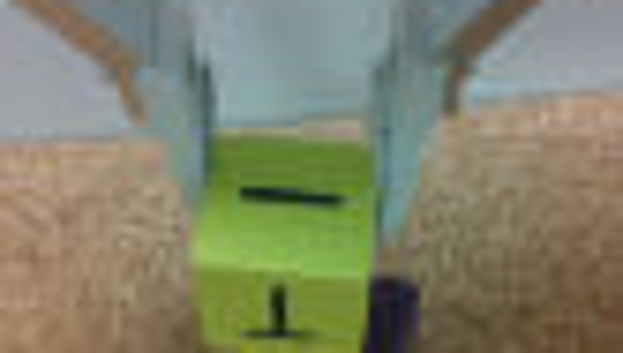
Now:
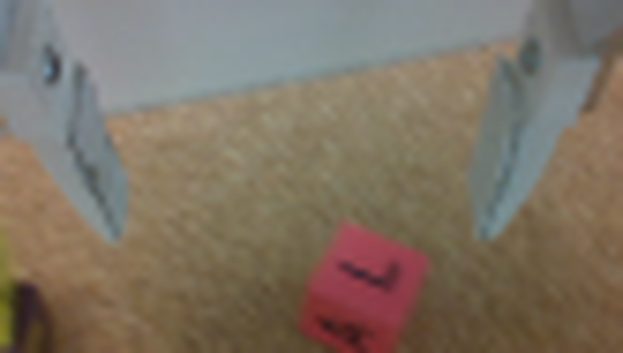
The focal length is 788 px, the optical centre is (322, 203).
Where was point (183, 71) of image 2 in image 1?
[584, 50]
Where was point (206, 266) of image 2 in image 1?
[606, 296]
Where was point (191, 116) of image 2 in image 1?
[581, 109]
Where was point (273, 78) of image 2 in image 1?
out of view
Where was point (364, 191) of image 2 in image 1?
out of view
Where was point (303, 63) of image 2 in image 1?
out of view
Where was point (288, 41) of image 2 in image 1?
out of view
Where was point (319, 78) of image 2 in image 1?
out of view
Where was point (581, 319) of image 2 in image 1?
out of view
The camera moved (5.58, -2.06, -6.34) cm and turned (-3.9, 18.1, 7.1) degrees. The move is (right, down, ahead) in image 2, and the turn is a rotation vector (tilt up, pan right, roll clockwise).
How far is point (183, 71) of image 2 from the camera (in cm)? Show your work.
Match in image 1: (584, 50)
Lens distortion: small
With the camera's turn undone = (584, 50) rotated by (3.9, -18.1, -7.1) degrees = (305, -13)
Parallax in x = 305 - 183 = 122 px
Pixels from centre = 305 - 322 = -17 px
Depth = (focal length · move right - pixels from centre · move ahead) / parallax = (788 · 5.58 - (-17) · (-6.34)) / 122 = (4397.04 - 107.78) / 122 = 4289.26 / 122 = 35.2 cm
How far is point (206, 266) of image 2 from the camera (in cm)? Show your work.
Match in image 1: (606, 296)
Lens distortion: small
With the camera's turn undone = (606, 296) rotated by (3.9, -18.1, -7.1) degrees = (351, 219)
Parallax in x = 351 - 206 = 145 px
Pixels from centre = 351 - 322 = 29 px
Depth = (focal length · move right - pixels from centre · move ahead) / parallax = (788 · 5.58 - 29 · (-6.34)) / 145 = (4397.04 - (-183.86)) / 145 = 4580.9 / 145 = 31.6 cm
